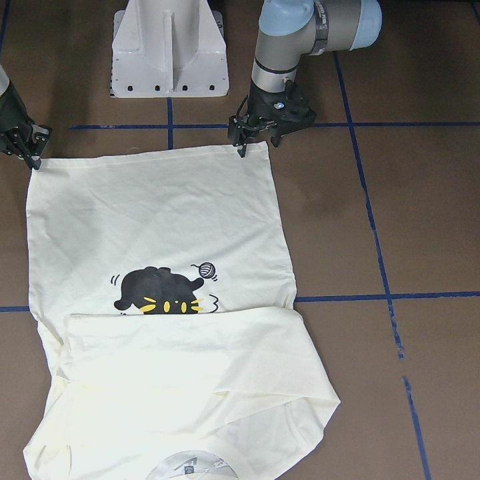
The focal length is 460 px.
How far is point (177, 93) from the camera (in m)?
1.027
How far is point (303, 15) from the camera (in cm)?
68.0
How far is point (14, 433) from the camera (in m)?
0.734
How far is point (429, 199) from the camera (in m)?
0.958
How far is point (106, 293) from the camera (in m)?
0.831
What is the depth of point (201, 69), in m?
1.059
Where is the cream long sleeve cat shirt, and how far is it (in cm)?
(177, 345), 79.8 cm
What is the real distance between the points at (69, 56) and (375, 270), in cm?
82.8
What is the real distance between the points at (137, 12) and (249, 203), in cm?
46.3
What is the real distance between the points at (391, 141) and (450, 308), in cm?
38.2
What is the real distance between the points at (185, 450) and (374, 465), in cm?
30.3
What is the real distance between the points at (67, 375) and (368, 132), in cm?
79.3
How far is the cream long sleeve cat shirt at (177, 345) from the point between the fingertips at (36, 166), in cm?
42.6
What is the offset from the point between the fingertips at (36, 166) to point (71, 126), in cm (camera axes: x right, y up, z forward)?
3.1, 10.6, 12.0
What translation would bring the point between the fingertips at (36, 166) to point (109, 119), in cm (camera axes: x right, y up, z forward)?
11.0, 12.6, 13.7
